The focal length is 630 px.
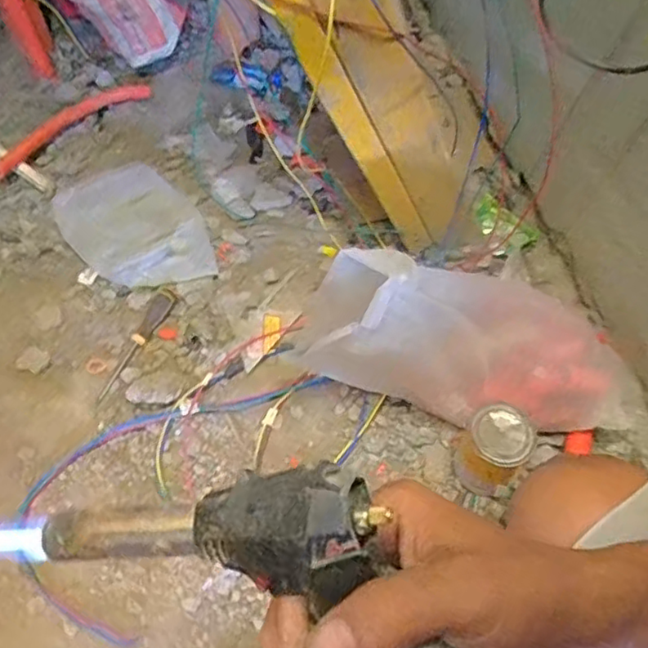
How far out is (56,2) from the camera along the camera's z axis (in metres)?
1.347

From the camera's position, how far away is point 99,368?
3.055 ft

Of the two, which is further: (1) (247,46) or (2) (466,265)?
(1) (247,46)

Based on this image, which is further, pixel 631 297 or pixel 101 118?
pixel 101 118

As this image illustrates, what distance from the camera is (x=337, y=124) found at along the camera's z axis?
0.848 meters

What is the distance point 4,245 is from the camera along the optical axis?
1.111 metres

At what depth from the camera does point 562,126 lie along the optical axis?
822mm

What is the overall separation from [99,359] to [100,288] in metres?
0.166

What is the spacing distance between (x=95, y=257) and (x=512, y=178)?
73.5 cm

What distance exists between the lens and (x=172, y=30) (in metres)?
1.323

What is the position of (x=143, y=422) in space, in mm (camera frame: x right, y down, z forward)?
(-252, 137, 887)

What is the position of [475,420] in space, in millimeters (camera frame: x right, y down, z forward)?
(186, 118, 771)

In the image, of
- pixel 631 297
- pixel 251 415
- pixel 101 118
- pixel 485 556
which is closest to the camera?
pixel 485 556

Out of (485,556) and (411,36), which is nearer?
(485,556)

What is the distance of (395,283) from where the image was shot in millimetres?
695

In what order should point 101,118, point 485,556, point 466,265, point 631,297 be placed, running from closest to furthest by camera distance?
point 485,556 < point 631,297 < point 466,265 < point 101,118

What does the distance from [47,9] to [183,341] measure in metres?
0.909

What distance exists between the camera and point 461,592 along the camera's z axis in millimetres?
231

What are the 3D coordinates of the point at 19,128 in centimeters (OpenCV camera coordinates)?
(-65.4, -41.9, 135.7)

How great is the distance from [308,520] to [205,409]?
69.8 cm

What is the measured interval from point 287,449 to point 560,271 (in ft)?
1.638

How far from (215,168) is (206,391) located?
48.7 centimetres

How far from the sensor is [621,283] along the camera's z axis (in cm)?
83.9
